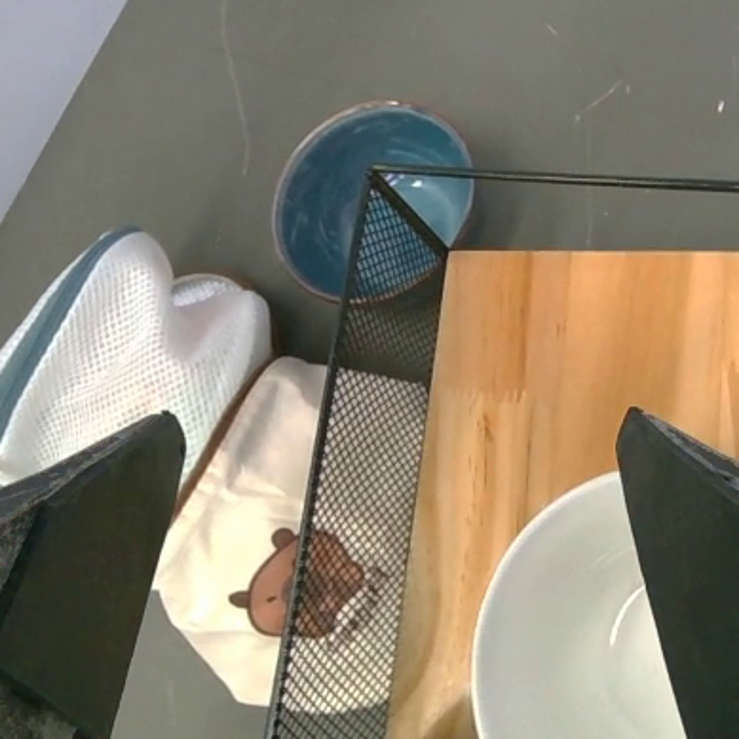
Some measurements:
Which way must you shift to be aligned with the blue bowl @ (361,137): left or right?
Left

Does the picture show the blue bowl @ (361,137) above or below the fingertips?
Above

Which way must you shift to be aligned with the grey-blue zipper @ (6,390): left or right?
Left

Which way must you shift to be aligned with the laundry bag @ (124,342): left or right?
Left

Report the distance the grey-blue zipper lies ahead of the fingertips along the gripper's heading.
0.148m

